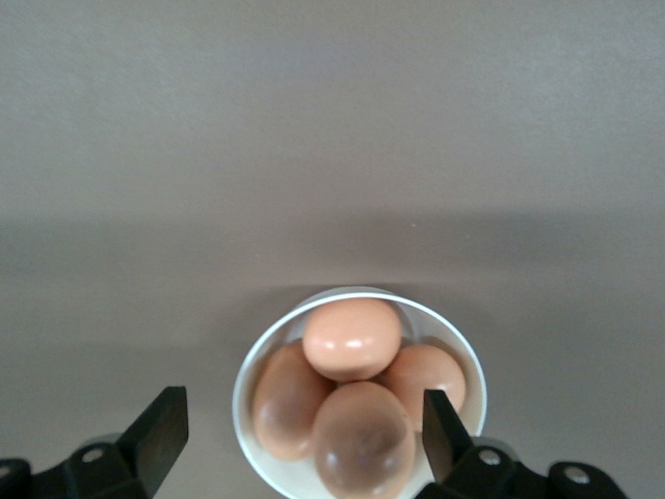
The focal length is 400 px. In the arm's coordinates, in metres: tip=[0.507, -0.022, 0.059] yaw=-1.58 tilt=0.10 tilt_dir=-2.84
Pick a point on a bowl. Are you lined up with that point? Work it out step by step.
Bowl: pixel (296, 480)
Spot straight below the gripper: (309, 365)
Error right in the picture ≈ -0.008 m
Error up in the picture ≈ -0.063 m
Picture right, in the arm's axes = (cos(yaw), sin(yaw)) = (cos(-1.58), sin(-1.58)) = (-0.009, -1.000)
Picture up, in the arm's axes = (-sin(yaw), cos(yaw)) = (1.000, -0.009)
Move = error right × picture right + error up × picture up = -0.008 × (-0.009, -1.000) + (-0.063) × (1.000, -0.009) = (-0.063, 0.009) m
Goal = tip + move = (0.507, -0.022) + (-0.063, 0.009) = (0.444, -0.013) m
Length of the move = √((-0.063)² + 0.009²) = 0.064 m
Lined up (within 0.02 m)? 0.064 ≥ 0.02, so no
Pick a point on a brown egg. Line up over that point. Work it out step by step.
Brown egg: pixel (364, 431)
Spot straight below the gripper: (309, 365)
Error right in the picture ≈ 0.022 m
Error up in the picture ≈ -0.013 m
Picture right, in the arm's axes = (cos(yaw), sin(yaw)) = (cos(-1.58), sin(-1.58)) = (-0.009, -1.000)
Picture up, in the arm's axes = (-sin(yaw), cos(yaw)) = (1.000, -0.009)
Move = error right × picture right + error up × picture up = 0.022 × (-0.009, -1.000) + (-0.013) × (1.000, -0.009) = (-0.013, -0.022) m
Goal = tip + move = (0.507, -0.022) + (-0.013, -0.022) = (0.494, -0.044) m
Length of the move = √((-0.013)² + (-0.022)²) = 0.026 m
Already lined up (within 0.02 m)? 0.026 ≥ 0.02, so no
